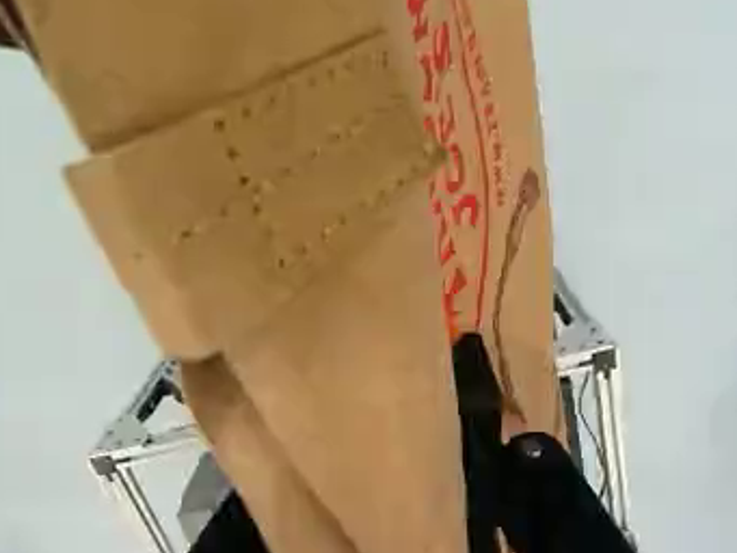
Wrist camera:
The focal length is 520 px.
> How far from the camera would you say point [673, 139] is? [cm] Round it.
94
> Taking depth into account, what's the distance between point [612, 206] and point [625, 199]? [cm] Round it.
3
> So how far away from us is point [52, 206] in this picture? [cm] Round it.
106
